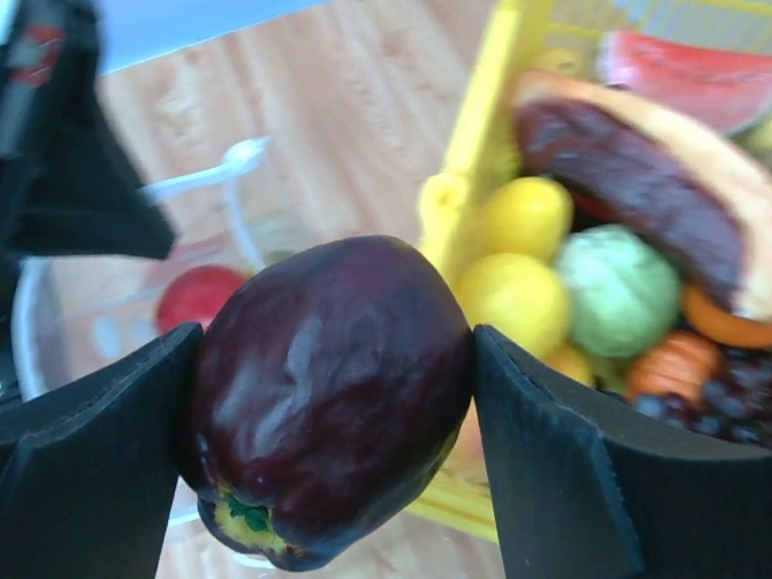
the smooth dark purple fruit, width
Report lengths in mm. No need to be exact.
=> ~78 millimetres
